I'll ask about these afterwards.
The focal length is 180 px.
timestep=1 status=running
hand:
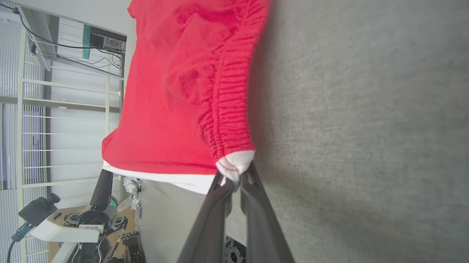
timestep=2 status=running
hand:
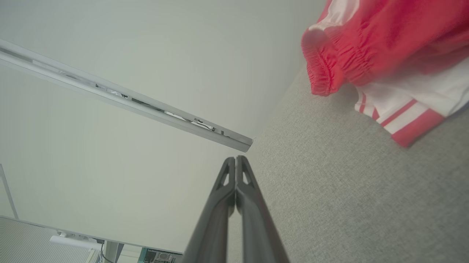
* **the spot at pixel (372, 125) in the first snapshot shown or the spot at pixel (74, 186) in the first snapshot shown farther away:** The spot at pixel (74, 186) in the first snapshot shown.
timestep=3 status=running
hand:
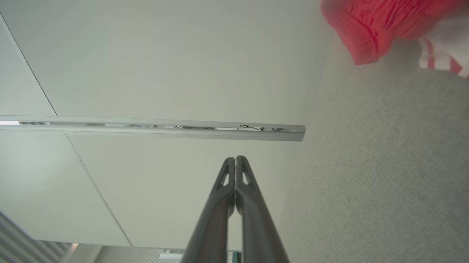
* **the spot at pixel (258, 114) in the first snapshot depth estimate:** 11 centimeters.
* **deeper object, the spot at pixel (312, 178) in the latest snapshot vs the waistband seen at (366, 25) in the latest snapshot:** The spot at pixel (312, 178) in the latest snapshot.
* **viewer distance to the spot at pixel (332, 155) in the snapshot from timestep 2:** 20 centimeters.
